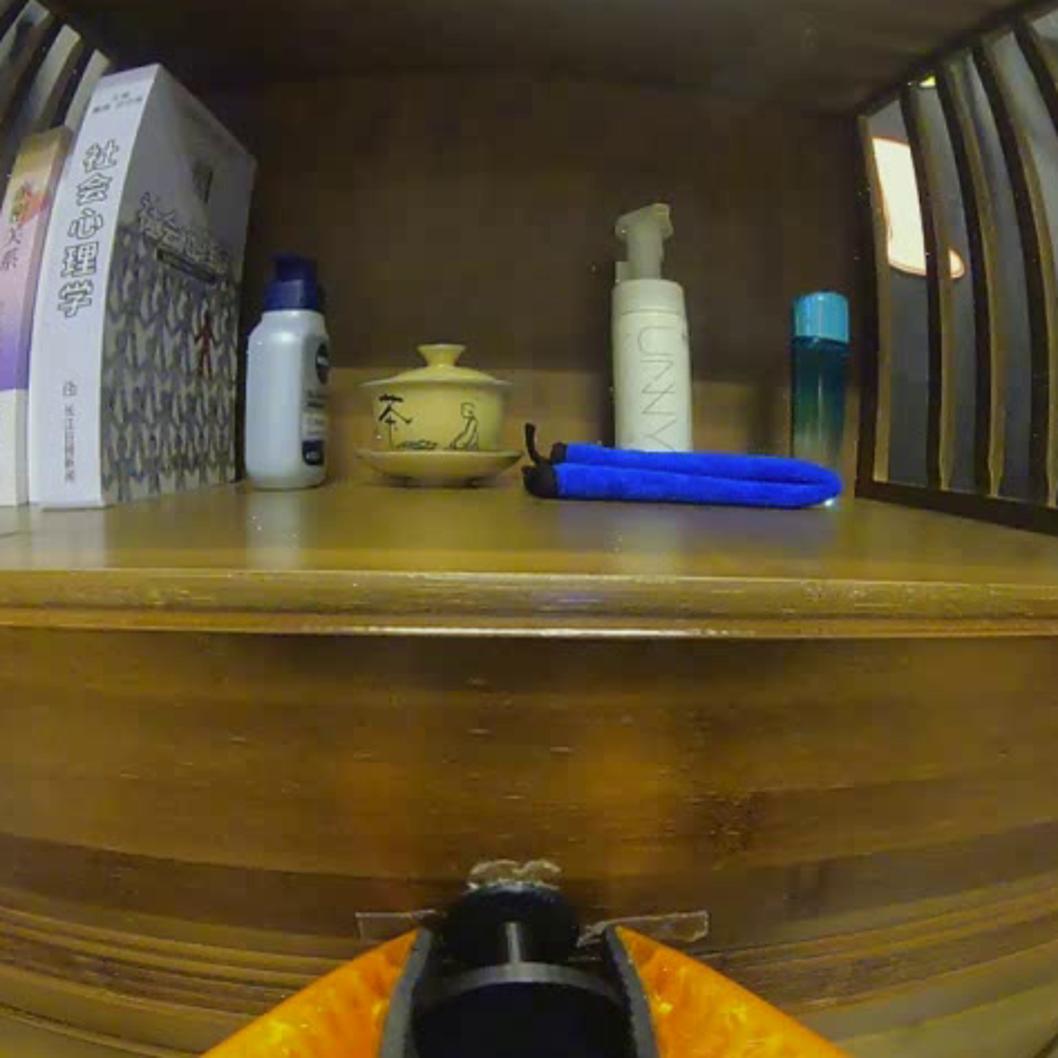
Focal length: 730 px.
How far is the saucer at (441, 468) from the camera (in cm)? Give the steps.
True size ≈ 6.5 cm
Edge pixels: (372, 465), (504, 467)
Size in the image = √((504 - 372)² + (467 - 465)²) = 132 px
Depth = focal length · true size / size in the image = 730 · 6.5 / 132 = 35.9 cm
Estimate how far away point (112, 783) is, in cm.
13.2
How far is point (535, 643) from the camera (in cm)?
13.1
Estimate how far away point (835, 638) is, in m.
0.134
